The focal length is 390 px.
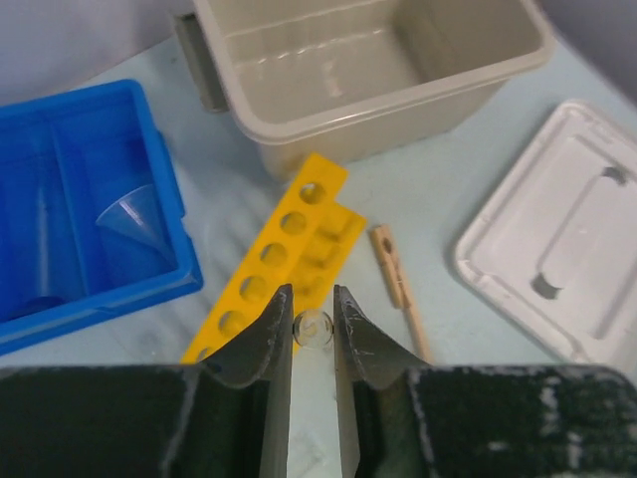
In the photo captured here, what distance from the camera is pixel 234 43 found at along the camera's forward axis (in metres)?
0.434

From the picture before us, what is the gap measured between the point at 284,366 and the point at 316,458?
30.7 centimetres

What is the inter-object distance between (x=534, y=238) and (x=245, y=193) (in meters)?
0.333

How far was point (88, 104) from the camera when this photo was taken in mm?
355

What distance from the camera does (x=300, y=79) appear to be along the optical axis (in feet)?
1.560

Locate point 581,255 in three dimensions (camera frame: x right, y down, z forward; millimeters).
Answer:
(297, 15, 441)

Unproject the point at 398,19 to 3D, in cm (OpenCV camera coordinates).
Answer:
(9.7, -28.2, 48.9)

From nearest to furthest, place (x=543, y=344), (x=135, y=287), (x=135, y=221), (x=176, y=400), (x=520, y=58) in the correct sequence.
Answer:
(x=176, y=400), (x=135, y=287), (x=520, y=58), (x=135, y=221), (x=543, y=344)

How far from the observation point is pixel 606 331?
415 millimetres

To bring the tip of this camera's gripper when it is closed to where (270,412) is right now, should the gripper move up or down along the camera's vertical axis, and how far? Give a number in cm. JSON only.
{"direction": "down", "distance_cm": 1.9}

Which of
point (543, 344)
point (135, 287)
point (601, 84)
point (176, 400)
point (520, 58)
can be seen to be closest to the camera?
point (176, 400)

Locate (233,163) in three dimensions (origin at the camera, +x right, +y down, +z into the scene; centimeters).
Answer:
(-10.0, -8.8, 43.9)

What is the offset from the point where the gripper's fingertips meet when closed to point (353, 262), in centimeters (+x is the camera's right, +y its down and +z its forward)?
(3.6, 0.4, 27.0)

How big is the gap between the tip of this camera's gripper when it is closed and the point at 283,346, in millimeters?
48

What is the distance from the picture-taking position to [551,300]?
422 mm

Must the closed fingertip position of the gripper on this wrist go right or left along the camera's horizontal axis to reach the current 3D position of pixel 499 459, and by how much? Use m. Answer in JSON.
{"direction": "right", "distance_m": 0.016}

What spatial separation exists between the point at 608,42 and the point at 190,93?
576 mm

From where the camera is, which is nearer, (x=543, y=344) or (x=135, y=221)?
(x=135, y=221)

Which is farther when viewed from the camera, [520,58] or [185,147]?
[185,147]

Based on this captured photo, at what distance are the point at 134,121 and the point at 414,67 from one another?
34.1 cm

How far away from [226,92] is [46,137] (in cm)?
21.2

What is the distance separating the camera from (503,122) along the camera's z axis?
1.603ft

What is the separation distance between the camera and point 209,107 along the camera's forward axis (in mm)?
317

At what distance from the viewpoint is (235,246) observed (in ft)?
1.353

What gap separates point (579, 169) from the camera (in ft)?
1.552

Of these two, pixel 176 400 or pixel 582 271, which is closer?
pixel 176 400

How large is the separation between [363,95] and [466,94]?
0.162 metres
